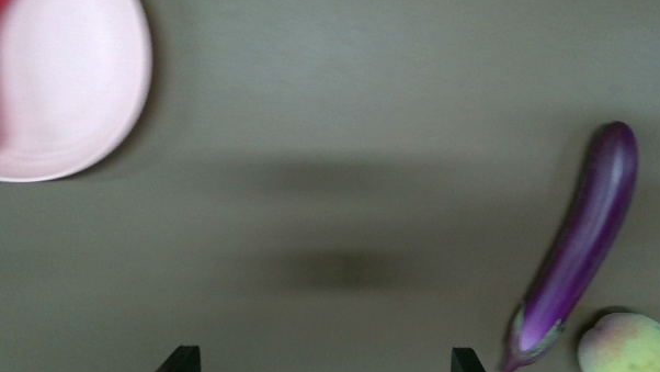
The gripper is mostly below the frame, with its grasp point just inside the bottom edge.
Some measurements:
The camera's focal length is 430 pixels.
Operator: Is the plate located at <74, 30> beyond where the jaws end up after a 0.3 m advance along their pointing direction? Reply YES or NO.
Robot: NO
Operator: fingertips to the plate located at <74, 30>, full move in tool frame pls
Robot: Left by 7.9 in; up by 6.8 in; forward by 6.6 in
